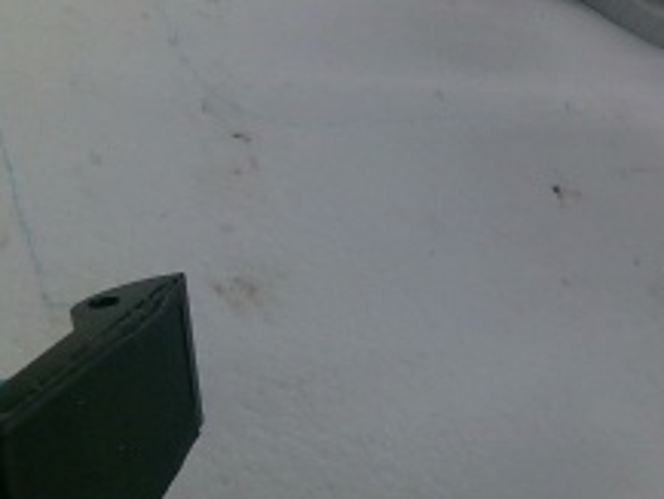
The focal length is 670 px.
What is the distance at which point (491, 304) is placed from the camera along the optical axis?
0.646 feet

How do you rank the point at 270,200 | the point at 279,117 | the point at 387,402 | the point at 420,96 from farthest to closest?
the point at 420,96 → the point at 279,117 → the point at 270,200 → the point at 387,402

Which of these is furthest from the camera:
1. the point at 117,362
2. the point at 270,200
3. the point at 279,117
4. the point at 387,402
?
the point at 279,117

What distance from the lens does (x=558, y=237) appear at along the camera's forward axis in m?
0.225

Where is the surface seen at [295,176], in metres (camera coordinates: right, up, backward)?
(-0.010, 0.022, -0.206)

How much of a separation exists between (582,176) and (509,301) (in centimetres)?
8.1

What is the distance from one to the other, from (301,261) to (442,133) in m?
0.085

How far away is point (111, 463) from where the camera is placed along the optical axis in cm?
7.6

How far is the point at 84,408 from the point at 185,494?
0.080 metres

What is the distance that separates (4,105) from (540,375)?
0.163 m

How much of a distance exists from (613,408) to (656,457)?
1.8 cm

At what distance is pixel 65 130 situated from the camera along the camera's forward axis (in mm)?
193

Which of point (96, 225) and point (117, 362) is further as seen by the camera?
point (96, 225)

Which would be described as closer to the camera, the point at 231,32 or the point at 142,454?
the point at 142,454

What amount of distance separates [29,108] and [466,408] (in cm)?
14.2

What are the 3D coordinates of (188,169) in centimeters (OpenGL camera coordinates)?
(-3.9, 2.2, -19.6)

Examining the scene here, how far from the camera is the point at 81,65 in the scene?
209 mm

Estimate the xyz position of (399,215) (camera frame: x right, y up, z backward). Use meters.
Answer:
(0.022, 0.011, -0.209)

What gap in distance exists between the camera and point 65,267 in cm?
16.8

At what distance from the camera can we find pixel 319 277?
18.6cm

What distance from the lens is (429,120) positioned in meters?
0.243

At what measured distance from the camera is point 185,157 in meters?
0.199

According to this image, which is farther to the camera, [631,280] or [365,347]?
[631,280]
